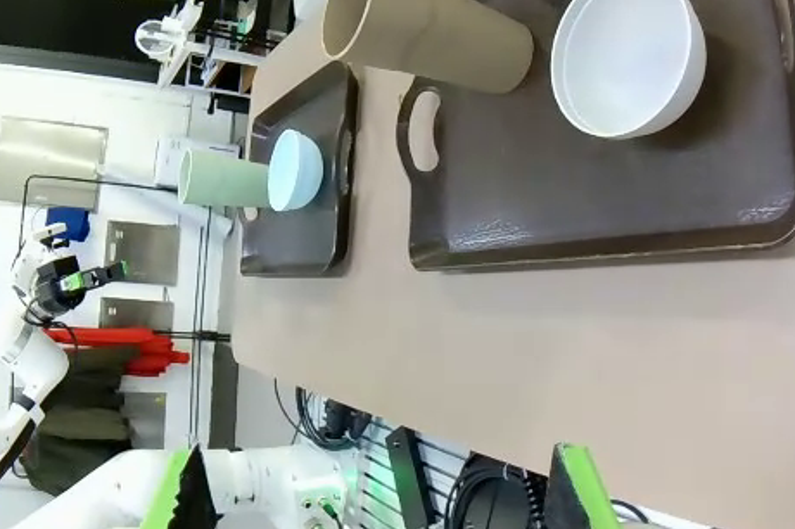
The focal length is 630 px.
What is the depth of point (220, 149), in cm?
430.6
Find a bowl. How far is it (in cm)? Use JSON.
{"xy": [628, 57], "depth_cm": 38.8}
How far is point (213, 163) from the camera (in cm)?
90.8
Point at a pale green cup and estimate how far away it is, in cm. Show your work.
Pixel: (213, 178)
Edge pixels: (222, 204), (225, 154)
Size in the image = sqrt((225 - 222)^2 + (204 - 154)^2) = 50 px
Actual size ≈ 7.6 cm
Depth = focal length * actual size / size in the image = 630 * 7.6 / 50 = 95.8 cm
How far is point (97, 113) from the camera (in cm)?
409.5
